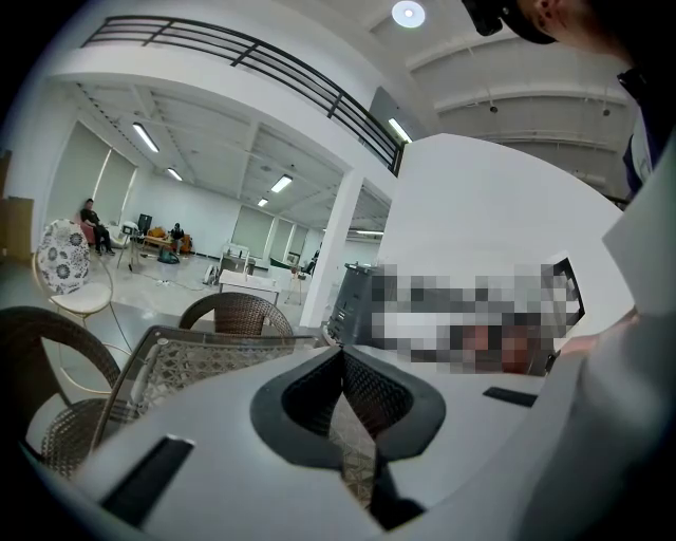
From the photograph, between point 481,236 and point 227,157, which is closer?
point 481,236

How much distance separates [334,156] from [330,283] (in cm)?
164.5

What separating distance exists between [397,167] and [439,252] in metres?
1.865

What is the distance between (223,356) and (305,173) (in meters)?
3.210

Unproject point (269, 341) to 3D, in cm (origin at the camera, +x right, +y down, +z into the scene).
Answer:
(-23.7, 25.0, 49.5)

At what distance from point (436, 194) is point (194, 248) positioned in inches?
249.47

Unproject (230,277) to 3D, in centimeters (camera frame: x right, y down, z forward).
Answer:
(-114.5, 8.7, 149.9)

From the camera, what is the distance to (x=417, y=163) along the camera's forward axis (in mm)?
2246

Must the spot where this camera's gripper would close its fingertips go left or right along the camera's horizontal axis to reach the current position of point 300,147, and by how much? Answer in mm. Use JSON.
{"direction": "left", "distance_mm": 588}

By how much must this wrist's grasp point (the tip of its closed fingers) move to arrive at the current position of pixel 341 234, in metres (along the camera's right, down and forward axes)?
(0.028, -0.510, 1.920)

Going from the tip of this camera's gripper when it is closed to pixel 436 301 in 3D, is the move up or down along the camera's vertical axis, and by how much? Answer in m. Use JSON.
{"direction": "down", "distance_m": 0.224}

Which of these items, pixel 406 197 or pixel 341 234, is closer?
pixel 341 234

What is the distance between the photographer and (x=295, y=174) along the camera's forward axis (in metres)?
2.634

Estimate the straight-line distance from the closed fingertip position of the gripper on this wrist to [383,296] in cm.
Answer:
158.7

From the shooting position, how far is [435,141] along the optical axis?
200.3 cm

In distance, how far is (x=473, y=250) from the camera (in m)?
1.508

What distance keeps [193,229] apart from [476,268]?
21.843 ft

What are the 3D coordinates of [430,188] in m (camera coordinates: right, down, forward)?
(1.354, -1.195, 2.022)

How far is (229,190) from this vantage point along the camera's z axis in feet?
13.396

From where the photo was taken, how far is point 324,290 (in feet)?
6.640

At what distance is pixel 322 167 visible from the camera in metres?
2.465

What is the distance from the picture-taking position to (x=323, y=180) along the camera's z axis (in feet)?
9.487

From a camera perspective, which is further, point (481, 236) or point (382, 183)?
point (382, 183)

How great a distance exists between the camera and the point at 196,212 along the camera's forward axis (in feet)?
12.529

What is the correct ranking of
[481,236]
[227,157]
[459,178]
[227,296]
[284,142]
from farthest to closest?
[227,157] > [284,142] > [459,178] > [481,236] > [227,296]

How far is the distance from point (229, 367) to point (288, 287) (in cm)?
383.0

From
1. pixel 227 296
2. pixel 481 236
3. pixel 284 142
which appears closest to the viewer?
pixel 227 296
